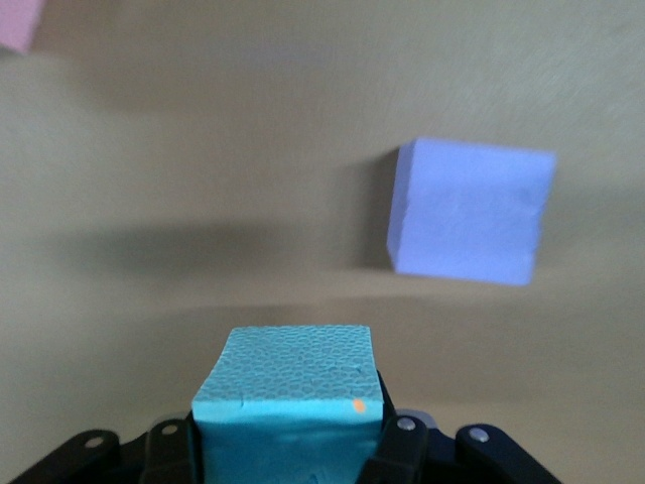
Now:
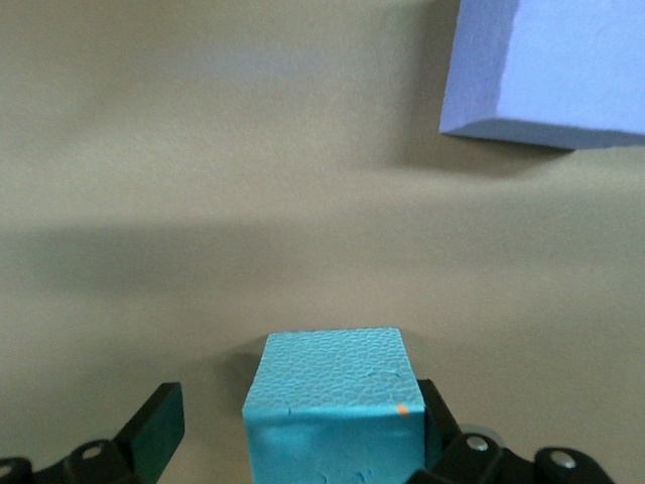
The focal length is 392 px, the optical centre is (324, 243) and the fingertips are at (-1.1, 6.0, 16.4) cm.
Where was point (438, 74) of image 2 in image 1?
[386, 211]
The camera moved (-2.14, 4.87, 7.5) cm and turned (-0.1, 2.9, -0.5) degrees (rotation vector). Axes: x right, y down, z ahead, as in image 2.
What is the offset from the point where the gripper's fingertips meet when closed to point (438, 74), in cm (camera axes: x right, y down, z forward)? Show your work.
Match in image 1: (386, 211)
Lens distortion: small
Without the rotation = (386, 211) rotated by (0.1, -2.9, 0.5) degrees = (366, 211)
Parallax in y = 211 - 74 = 137 px
Pixels from centre = 211 - 243 = -32 px
Depth = (focal length × move down - pixels from centre × move ahead) / parallax = (392 × 4.87 - (-32) × 7.5) / 137 = (1909.04 - (-240)) / 137 = 2149.04 / 137 = 15.7 cm
Right of the camera = (x - centre x) × depth / focal length = (438 - 324) × 15.7 / 392 = 4.6 cm
Down from the camera = (y - centre y) × depth / focal length = (74 - 243) × 15.7 / 392 = -6.8 cm
From the fingertips = (right, down, depth) - fingertips = (4.6, -6.8, 15.7) - (-1.1, 6.0, 16.4) = (5.7, -12.8, -0.7) cm
Between the fingers? no
